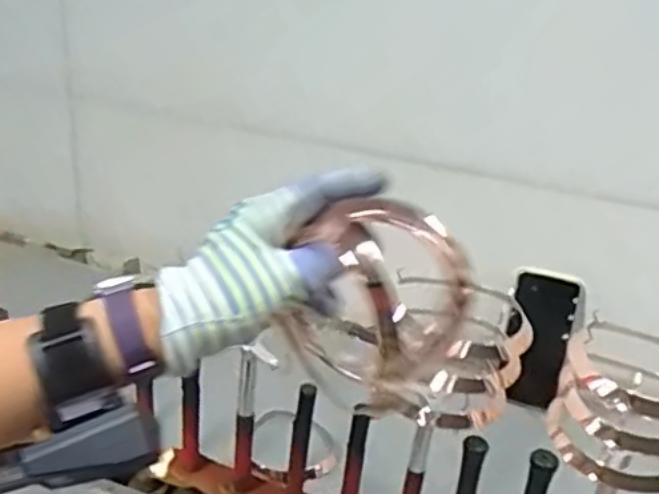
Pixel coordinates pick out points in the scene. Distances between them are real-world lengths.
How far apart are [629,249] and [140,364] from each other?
67.2cm

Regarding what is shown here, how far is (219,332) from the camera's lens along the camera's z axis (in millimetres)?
418

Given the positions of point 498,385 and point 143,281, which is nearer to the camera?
point 143,281

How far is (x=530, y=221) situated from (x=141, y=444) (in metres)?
0.658

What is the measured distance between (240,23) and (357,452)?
32.10 inches

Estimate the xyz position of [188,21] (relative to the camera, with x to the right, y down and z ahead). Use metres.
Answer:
(-0.252, -0.402, 1.338)

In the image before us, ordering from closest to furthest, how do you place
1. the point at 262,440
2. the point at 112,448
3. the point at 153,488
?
the point at 112,448 < the point at 153,488 < the point at 262,440

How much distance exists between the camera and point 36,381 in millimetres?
403

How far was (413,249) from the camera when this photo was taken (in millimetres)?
598

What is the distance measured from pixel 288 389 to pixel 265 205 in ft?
1.533

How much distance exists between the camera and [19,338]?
0.403 m

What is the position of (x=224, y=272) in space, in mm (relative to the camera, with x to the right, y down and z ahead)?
(-59, 14, 423)

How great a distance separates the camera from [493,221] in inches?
37.74

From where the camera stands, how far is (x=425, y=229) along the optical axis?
0.437 metres

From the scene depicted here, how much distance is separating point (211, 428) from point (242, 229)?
0.486 meters

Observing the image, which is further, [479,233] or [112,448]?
[479,233]

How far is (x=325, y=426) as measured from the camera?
2.770 ft

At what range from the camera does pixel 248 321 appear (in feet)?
1.367

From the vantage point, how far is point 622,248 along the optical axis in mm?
900

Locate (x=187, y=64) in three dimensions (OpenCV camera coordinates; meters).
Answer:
(-0.272, -0.349, 1.431)

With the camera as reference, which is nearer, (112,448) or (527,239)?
(112,448)

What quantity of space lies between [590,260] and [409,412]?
427mm

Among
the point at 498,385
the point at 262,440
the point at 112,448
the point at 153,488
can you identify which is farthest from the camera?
the point at 262,440
